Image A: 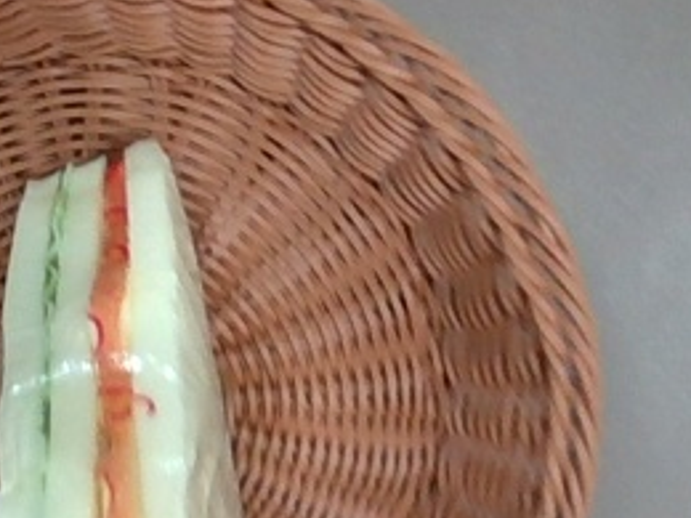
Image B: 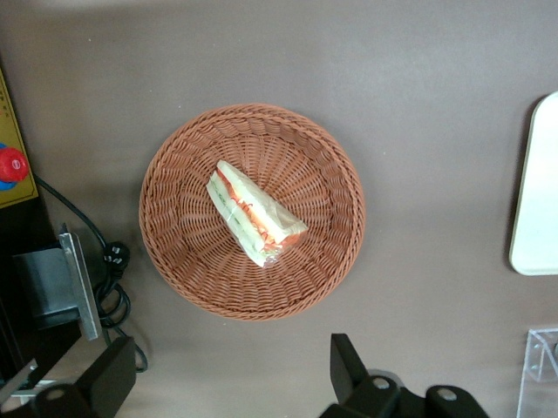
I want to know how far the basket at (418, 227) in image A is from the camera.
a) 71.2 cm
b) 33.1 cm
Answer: b)
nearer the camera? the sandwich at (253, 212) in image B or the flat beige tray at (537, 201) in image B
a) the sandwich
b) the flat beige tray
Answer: a)
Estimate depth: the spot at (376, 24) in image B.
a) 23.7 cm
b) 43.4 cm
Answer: b)
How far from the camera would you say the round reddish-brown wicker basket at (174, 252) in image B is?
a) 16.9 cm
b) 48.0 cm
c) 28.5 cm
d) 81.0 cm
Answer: b)
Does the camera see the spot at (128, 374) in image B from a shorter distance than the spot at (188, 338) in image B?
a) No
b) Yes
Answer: b)
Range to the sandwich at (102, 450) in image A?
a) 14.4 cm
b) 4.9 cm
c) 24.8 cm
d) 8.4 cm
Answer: c)
